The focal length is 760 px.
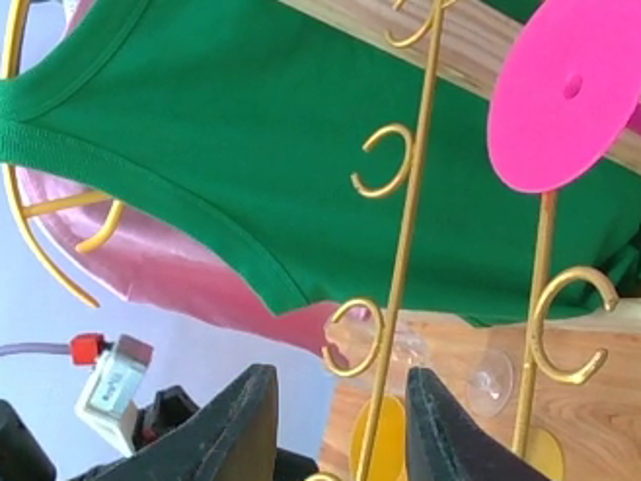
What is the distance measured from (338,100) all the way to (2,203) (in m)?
0.58

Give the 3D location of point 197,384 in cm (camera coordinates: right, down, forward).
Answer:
(-15.9, 19.0, 99.9)

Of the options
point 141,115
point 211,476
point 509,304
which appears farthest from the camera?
point 509,304

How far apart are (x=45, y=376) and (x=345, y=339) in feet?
1.50

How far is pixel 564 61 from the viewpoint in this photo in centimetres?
25.0

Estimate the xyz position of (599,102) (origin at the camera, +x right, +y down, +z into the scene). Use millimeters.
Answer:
(85, -42, 227)

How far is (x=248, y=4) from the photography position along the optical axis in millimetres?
431

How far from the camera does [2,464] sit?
459mm

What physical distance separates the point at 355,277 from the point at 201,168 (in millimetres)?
119

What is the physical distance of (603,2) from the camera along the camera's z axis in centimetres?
23.6

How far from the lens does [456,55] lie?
43.1 cm

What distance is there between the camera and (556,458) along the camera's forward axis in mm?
631

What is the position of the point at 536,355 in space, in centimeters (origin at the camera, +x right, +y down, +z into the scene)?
(6.6, 3.5, 22.5)

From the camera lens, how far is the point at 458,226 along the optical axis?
509 millimetres

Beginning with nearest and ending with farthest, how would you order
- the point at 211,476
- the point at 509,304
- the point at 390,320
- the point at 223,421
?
1. the point at 211,476
2. the point at 223,421
3. the point at 390,320
4. the point at 509,304

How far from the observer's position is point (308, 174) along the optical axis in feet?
1.54

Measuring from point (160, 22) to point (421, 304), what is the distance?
0.24m

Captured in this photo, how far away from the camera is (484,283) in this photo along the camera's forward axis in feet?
1.72

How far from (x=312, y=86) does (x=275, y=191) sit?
6.7cm

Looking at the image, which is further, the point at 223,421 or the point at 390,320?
the point at 390,320

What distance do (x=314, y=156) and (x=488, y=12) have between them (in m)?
0.13

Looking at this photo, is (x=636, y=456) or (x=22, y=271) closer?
(x=636, y=456)

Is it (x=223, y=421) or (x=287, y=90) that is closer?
(x=223, y=421)
